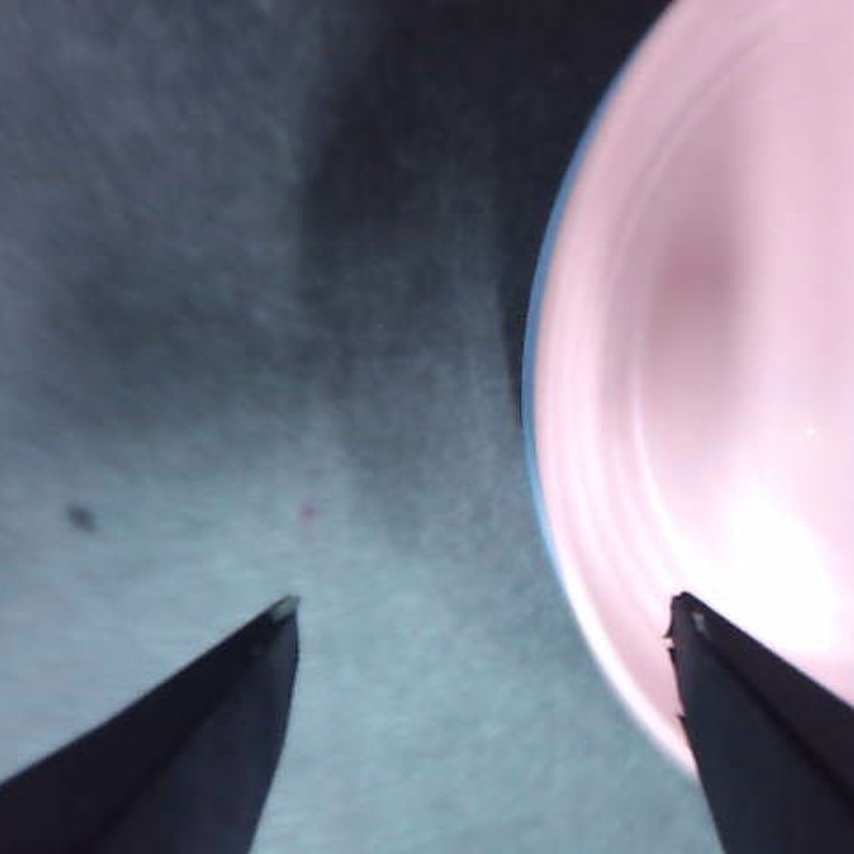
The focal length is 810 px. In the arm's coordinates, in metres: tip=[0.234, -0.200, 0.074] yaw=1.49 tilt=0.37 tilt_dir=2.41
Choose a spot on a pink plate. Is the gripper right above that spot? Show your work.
Pink plate: pixel (794, 356)
Going straight down, the gripper lands at: (436, 547)
Error right in the image ≈ 0.082 m
Error up in the image ≈ 0.042 m
Image right, in the arm's axes = (cos(yaw), sin(yaw)) = (cos(1.49), sin(1.49)) = (0.081, 0.997)
Image up, in the arm's axes = (-sin(yaw), cos(yaw)) = (-0.997, 0.081)
Move = error right * image right + error up * image up = 0.082 * (0.081, 0.997) + 0.042 * (-0.997, 0.081) = (-0.035, 0.085) m
New position = tip + move = (0.234, -0.200) + (-0.035, 0.085) = (0.199, -0.115) m
Length of the move = sqrt((-0.035)^2 + 0.085^2) = 0.092 m
Lined up (within 0.02 m)? 0.092 >= 0.02, so no
